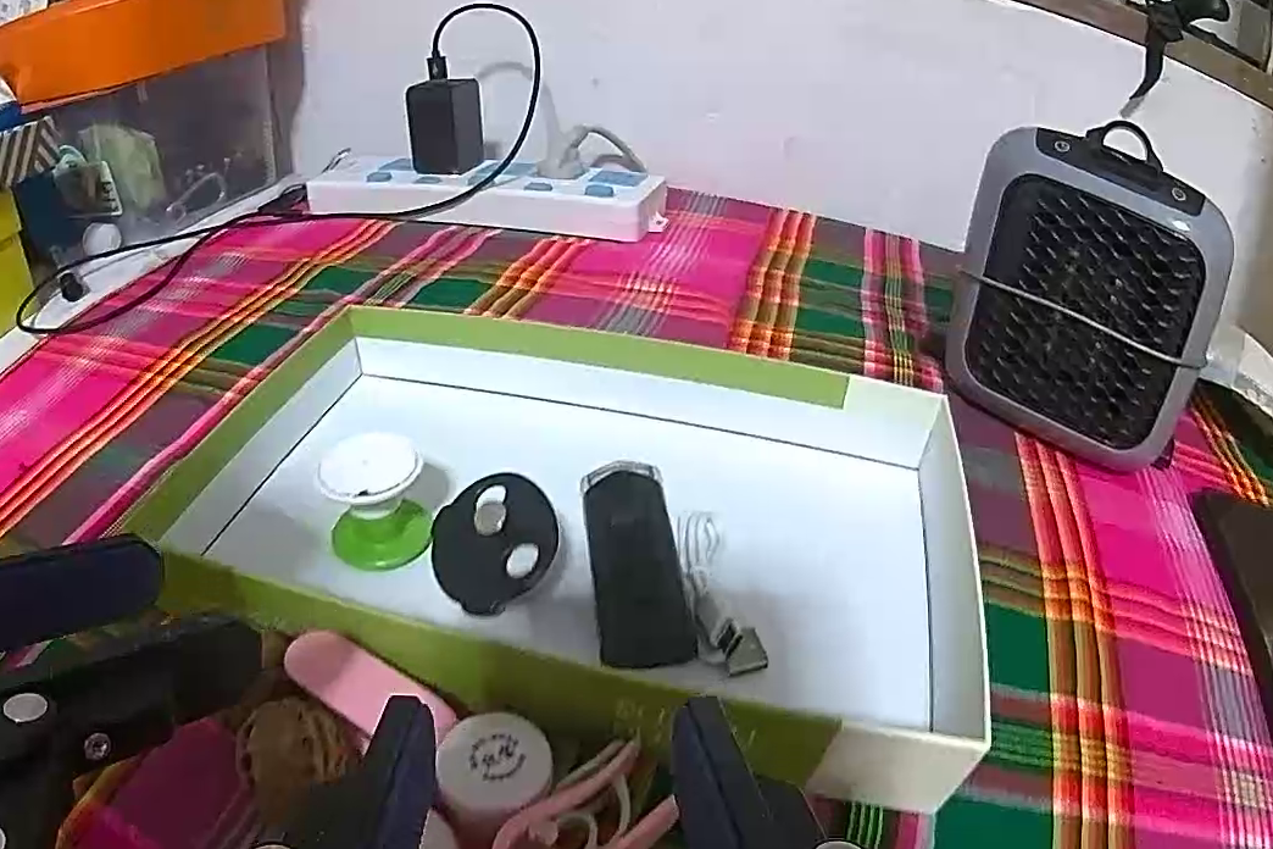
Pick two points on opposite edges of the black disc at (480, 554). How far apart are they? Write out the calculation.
True size: about 4.1 cm
Opposite edges: (442, 589), (547, 496)
Apparent size = sqrt((547 - 442)^2 + (589 - 496)^2) = 140 px
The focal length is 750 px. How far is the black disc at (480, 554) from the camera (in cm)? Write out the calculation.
Depth = focal length * true size / apparent size = 750 * 4.1 / 140 = 22.0 cm
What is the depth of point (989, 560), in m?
0.232
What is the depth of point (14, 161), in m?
0.362
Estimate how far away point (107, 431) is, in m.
0.306
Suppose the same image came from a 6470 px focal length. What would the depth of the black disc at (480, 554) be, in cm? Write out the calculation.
Depth = focal length * true size / apparent size = 6470 * 4.1 / 140 = 189.5 cm
